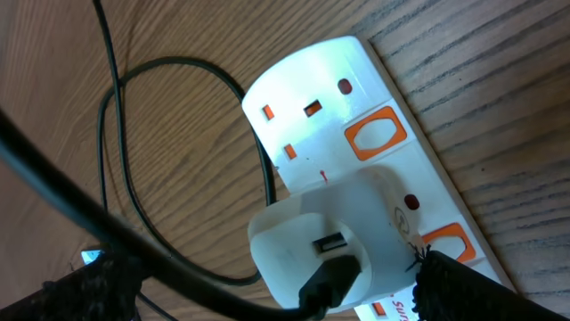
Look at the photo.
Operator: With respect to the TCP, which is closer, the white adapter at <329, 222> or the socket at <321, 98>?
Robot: white adapter
